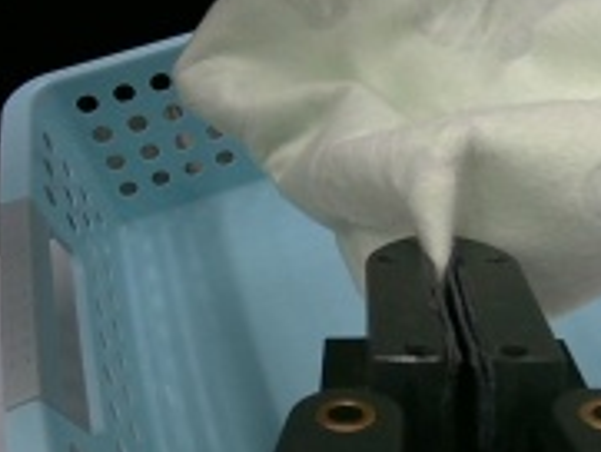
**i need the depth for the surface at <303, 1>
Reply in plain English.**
Judging by eye, the surface at <303, 1> is 14 centimeters from the camera.

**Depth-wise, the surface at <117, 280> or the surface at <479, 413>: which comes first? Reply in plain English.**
Depth-wise, of the surface at <117, 280> and the surface at <479, 413>, the nearer is the surface at <479, 413>.

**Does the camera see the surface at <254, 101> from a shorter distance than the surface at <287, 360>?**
yes

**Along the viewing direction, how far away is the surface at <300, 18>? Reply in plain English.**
The surface at <300, 18> lies at roughly 14 centimeters from the camera.

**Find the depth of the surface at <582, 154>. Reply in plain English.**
Along the camera's viewing axis, the surface at <582, 154> is 9 centimeters out.

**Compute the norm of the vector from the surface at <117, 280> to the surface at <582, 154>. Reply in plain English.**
A string stretched from the surface at <117, 280> to the surface at <582, 154> would measure 25 centimeters.

